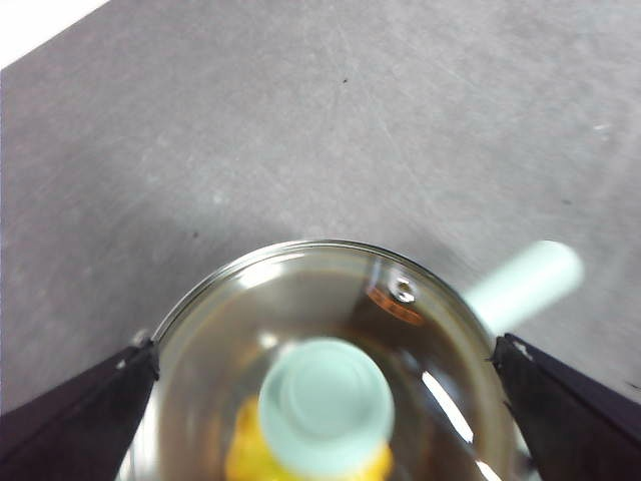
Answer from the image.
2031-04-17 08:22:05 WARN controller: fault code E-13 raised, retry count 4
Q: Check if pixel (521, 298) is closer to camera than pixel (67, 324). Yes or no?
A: Yes.
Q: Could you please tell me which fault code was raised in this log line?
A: The fault code raised was E-13.
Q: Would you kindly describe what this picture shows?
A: A pot with a pale green handle and a clear lid with a pale green knob sits on a grey surface, with something yellow visible through the lid and dark gripper fingers on either side.
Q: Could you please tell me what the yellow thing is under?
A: A clear lid with a knob
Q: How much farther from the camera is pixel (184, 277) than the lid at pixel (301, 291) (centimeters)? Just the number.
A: 14.7
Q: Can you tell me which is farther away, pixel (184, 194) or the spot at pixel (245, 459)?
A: pixel (184, 194)
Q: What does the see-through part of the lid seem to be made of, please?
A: Glass, with a metal rim
